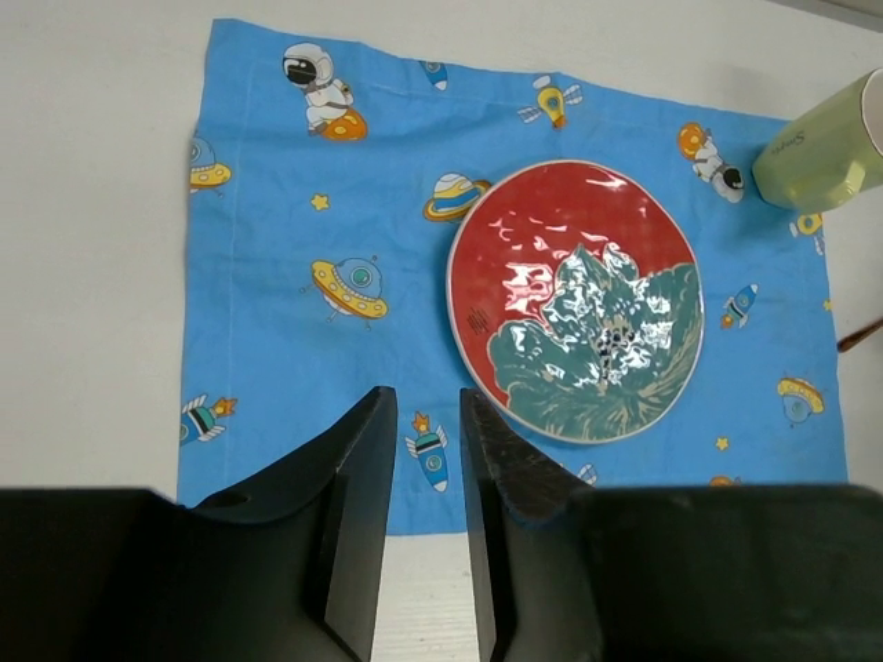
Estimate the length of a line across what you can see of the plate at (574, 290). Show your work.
Physical size: about 21.4 cm
Opposite edges: (476, 203), (673, 400)
Apparent size = sqrt((673 - 476)^2 + (400 - 203)^2) = 279 px
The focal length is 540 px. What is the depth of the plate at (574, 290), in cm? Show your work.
Depth = focal length * physical size / apparent size = 540 * 21.4 / 279 = 41.4 cm
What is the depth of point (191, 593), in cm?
4.2
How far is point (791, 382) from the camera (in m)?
0.48
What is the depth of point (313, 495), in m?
0.07
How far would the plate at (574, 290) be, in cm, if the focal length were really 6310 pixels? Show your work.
Depth = focal length * physical size / apparent size = 6310 * 21.4 / 279 = 484.0 cm
